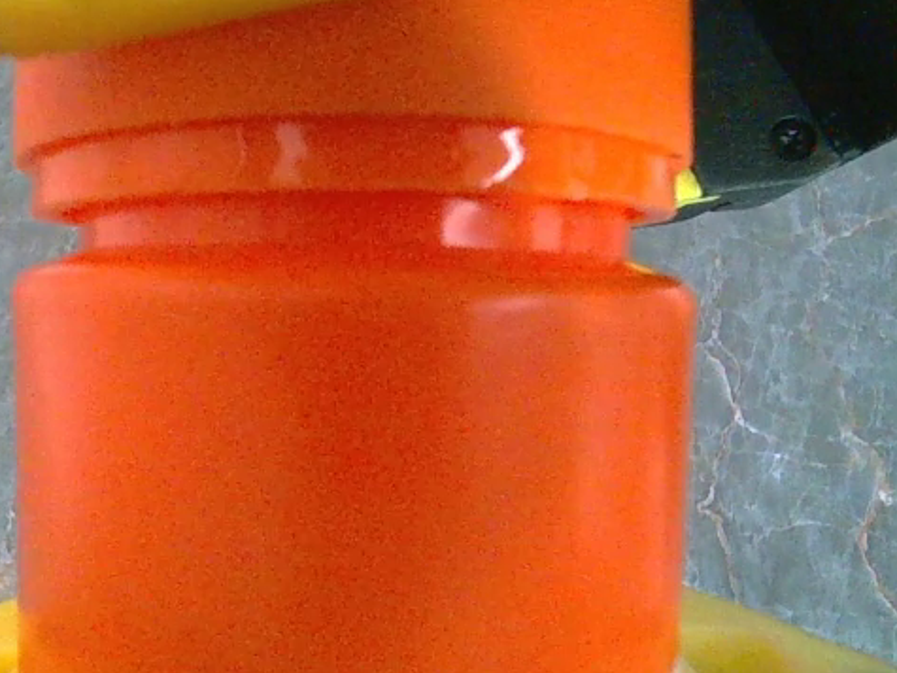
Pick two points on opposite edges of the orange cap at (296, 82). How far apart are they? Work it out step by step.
Actual span ≈ 5.2 cm
Opposite edges: (17, 83), (689, 81)
Apparent span = √((689 - 17)² + (83 - 81)²) = 672 px
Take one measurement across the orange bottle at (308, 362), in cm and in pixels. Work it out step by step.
Actual span ≈ 5.2 cm
Opposite edges: (18, 365), (688, 359)
Apparent span = √((688 - 18)² + (365 - 359)²) = 670 px
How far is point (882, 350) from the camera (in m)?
0.352
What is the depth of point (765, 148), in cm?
10.4
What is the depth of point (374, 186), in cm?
4.9
